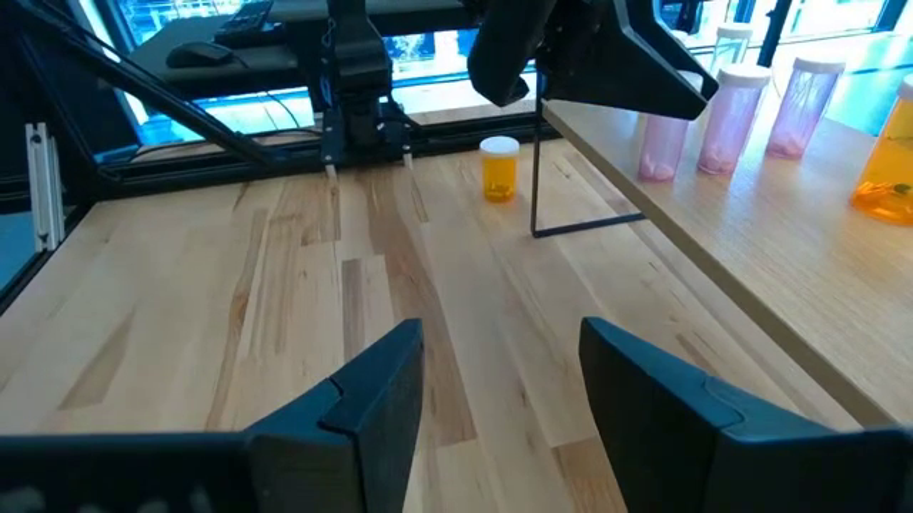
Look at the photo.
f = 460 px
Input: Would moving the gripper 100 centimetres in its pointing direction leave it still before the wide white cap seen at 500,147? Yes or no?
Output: No.
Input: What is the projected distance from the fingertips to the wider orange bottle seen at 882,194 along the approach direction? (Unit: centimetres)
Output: 14.5 centimetres.
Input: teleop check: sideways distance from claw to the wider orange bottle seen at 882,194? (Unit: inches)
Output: 8.3 inches right.
